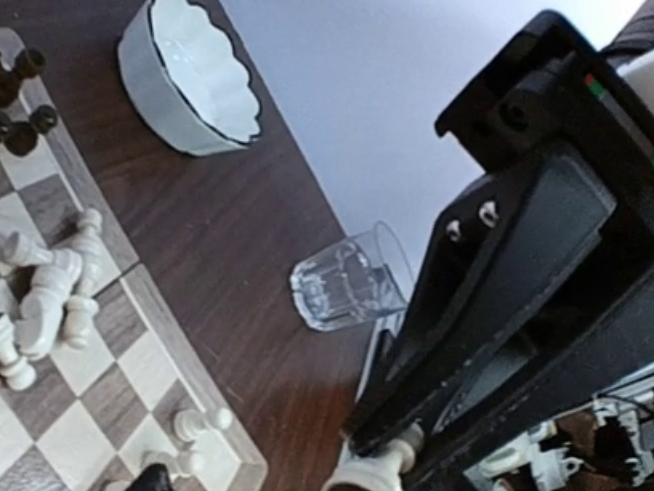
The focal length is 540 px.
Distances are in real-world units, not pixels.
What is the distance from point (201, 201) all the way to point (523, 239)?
0.32 metres

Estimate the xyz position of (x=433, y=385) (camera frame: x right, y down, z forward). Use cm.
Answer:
(2.2, 3.0, 11.0)

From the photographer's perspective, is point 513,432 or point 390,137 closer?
point 513,432

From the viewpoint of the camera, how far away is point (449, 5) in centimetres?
59.6

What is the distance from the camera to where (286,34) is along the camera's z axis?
63.7 cm

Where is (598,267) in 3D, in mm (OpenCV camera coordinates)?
(67, 6, 123)

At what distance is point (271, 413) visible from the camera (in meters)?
0.37

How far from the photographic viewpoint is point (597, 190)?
105mm

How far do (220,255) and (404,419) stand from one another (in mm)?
297

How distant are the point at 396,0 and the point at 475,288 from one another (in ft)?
1.92

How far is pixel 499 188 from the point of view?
0.410 ft

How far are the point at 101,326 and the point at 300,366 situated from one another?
0.764ft

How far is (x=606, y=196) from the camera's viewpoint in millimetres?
105

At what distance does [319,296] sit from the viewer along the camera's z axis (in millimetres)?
470

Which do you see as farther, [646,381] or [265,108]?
[646,381]

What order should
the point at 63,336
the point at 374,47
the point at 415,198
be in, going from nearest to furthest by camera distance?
the point at 63,336 → the point at 374,47 → the point at 415,198

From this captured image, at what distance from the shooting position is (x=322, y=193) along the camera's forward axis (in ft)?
2.14

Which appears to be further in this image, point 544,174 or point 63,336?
point 63,336

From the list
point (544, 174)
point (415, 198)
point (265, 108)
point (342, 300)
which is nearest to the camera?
point (544, 174)

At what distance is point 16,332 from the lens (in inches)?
6.94

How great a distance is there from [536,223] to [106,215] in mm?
216

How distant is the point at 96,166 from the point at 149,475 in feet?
0.83

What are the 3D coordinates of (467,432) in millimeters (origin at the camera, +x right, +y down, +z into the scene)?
(30, 40, 109)
